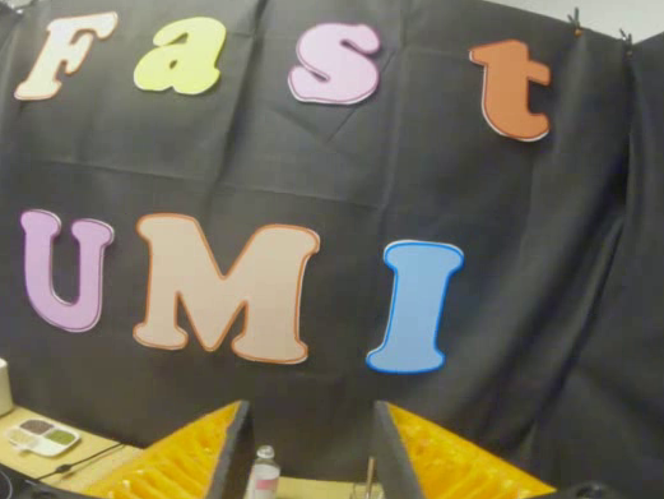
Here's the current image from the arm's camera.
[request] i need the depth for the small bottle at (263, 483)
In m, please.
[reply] ~0.633 m
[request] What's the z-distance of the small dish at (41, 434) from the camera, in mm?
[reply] ~680 mm
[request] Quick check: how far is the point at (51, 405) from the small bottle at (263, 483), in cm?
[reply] ~58.6 cm
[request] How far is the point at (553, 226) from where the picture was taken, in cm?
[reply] ~78.7 cm
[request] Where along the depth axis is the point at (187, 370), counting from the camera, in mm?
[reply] ~795 mm
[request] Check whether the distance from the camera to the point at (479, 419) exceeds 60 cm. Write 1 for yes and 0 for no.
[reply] 1
